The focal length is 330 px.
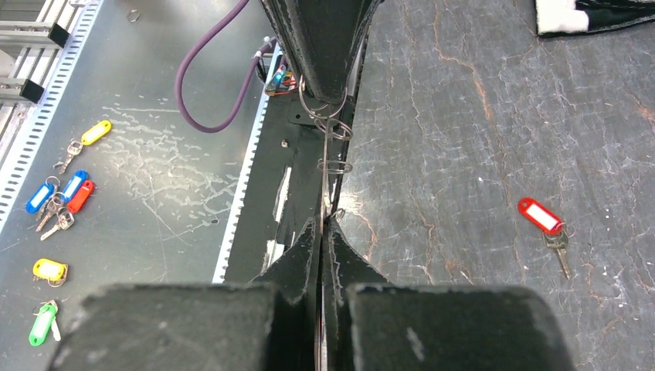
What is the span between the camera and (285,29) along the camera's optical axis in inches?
4.49

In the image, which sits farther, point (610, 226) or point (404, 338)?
point (610, 226)

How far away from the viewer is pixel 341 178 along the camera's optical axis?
42.1 centimetres

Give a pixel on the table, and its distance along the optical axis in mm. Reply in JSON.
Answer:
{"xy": [463, 116], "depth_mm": 411}

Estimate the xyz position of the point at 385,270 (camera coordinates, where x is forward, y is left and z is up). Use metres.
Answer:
(0.373, -0.066, -0.094)

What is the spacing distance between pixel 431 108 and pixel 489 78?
8.3cm

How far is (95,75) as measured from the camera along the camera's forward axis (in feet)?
1.726

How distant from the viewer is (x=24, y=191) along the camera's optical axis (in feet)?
1.586

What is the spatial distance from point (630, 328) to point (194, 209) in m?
0.490

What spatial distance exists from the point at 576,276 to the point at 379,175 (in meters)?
0.230

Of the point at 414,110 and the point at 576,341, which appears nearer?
the point at 576,341

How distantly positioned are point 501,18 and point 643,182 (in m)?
0.259

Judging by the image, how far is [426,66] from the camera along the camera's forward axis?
0.439m

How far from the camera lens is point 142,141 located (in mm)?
474

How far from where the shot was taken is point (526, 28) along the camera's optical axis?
1.415 feet

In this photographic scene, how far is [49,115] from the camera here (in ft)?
1.697

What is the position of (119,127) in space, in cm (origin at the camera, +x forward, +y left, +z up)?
(48.8, 30.4, 8.8)

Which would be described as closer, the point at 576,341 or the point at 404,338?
the point at 404,338
